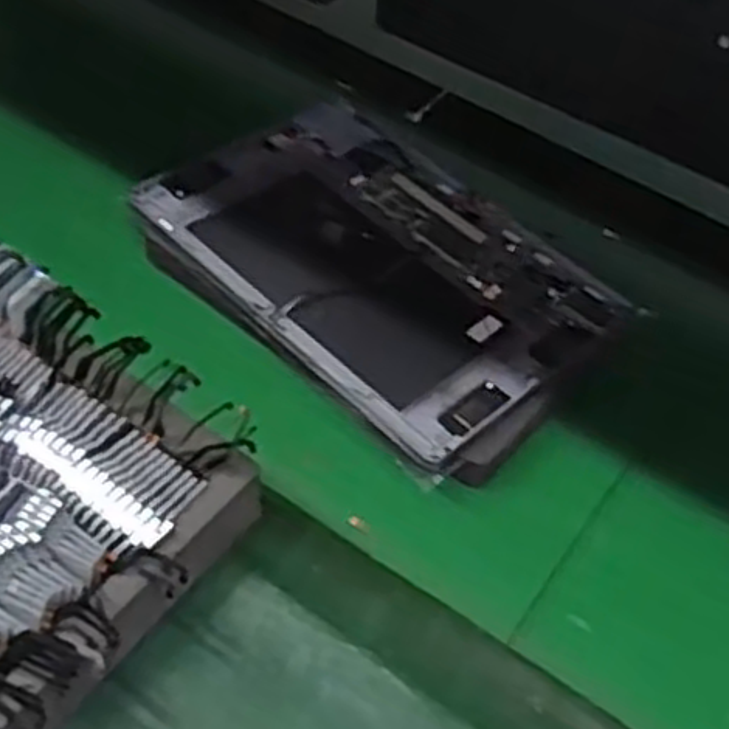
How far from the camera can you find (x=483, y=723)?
42.7 cm

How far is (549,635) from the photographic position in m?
0.47

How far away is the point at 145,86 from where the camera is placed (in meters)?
0.82

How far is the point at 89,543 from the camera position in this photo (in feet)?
1.41

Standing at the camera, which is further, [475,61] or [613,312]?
[475,61]

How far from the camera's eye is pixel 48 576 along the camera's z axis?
16.65 inches

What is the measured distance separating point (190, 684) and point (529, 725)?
0.14 metres

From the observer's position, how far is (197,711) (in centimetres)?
43.6

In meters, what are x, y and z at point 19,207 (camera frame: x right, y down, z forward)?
(-0.227, -0.104, 0.688)

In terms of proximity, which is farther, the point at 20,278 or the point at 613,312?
the point at 613,312

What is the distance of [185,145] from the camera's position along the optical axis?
80.7cm

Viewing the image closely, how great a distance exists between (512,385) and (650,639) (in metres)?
0.14

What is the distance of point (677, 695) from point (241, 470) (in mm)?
224

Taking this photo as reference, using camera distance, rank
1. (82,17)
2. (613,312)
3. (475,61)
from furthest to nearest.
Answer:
(82,17) > (475,61) > (613,312)

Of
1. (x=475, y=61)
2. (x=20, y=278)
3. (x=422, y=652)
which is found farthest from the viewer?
(x=475, y=61)

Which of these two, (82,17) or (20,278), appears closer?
(20,278)

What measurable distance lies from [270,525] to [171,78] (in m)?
0.45

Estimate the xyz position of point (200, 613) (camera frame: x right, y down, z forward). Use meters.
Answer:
(-0.072, 0.110, 0.459)

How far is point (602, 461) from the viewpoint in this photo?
540 mm

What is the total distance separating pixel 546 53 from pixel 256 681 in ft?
1.28

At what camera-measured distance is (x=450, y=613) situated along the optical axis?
1.524 ft

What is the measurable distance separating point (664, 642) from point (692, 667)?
17mm

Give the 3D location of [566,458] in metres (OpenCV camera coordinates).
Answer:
(0.107, 0.050, 0.539)
